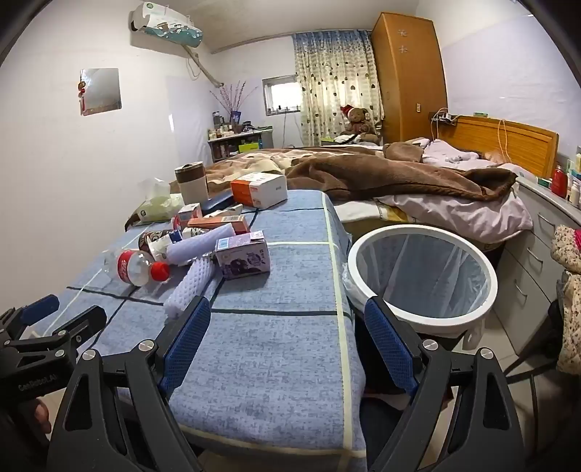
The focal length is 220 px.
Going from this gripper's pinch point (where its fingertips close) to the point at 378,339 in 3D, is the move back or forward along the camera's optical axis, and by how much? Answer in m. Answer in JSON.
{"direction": "back", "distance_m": 0.041}

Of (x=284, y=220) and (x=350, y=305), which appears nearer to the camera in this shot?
(x=350, y=305)

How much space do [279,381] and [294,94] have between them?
3030 millimetres

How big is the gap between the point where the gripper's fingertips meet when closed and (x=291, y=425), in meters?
0.109

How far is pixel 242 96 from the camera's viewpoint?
2.490 meters

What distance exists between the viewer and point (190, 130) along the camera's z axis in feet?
6.852

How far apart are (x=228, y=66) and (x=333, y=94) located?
4.861ft

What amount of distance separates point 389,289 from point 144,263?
0.456 m

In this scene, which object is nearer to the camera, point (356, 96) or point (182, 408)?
point (182, 408)

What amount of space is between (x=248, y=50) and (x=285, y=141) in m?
1.458

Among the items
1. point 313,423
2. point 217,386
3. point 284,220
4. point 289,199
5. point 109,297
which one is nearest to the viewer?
point 313,423

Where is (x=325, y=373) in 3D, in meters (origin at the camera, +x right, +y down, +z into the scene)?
(0.037, 0.119, 0.175)

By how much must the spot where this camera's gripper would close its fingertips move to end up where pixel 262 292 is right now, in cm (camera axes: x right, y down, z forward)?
(-3.0, 3.0, 15.7)

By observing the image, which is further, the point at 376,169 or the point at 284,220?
the point at 376,169

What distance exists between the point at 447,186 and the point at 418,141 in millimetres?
1149

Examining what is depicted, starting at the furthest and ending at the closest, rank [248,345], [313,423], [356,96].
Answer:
[356,96] > [248,345] > [313,423]

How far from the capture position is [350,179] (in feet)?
2.651

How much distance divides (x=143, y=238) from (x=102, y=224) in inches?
49.85

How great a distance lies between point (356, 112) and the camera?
2280mm

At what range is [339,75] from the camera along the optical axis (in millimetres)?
2133

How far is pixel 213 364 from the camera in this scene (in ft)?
0.634

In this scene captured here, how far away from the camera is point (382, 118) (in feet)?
7.261

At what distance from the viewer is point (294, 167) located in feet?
3.236

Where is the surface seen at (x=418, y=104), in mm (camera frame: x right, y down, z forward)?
(1253, -1288, 1526)

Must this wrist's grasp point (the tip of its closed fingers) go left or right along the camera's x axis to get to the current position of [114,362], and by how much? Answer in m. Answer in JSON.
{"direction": "left", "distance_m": 0.064}

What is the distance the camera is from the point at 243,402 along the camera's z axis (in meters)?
0.155

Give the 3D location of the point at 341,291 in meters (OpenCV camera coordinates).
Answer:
(0.071, 0.062, 0.269)
